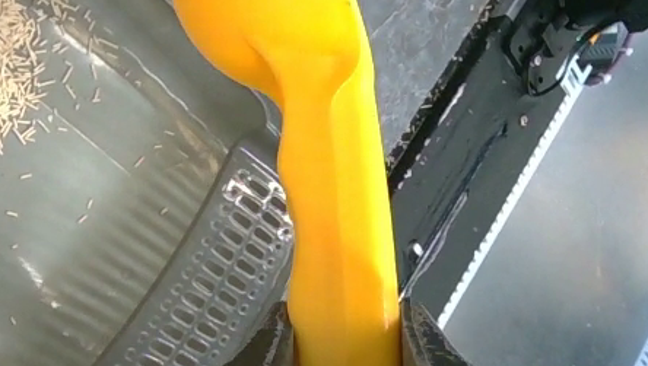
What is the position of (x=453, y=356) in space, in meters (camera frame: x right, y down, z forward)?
(0.022, 0.030, 0.105)

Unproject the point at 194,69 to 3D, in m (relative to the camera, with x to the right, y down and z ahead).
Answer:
(-0.080, -0.070, 0.406)

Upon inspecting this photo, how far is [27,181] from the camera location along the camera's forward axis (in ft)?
1.167

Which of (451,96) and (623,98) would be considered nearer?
(451,96)

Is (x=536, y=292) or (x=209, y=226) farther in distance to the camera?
(x=536, y=292)

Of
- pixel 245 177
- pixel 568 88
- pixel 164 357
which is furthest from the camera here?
pixel 568 88

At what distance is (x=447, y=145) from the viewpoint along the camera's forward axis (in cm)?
53.5

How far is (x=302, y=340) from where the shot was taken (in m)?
0.122

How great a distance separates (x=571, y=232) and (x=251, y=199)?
16.60 inches

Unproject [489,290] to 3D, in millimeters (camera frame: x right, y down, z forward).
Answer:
(157, 103, 585)

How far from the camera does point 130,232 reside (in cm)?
39.1

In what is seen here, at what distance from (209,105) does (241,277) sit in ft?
0.398

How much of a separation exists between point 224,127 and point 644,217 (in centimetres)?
54.7

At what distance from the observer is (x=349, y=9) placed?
5.79 inches

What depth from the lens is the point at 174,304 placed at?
33.4 cm

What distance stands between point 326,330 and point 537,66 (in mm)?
511

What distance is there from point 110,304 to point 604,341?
0.574 metres

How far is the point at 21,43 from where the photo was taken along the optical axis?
34.7cm

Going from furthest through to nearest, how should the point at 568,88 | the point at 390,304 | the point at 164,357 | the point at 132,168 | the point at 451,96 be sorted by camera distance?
the point at 568,88 → the point at 451,96 → the point at 132,168 → the point at 164,357 → the point at 390,304

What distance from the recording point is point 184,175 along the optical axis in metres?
0.407

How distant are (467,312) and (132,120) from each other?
1.136 ft

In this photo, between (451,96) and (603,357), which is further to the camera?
(603,357)

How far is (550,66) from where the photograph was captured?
1.914ft
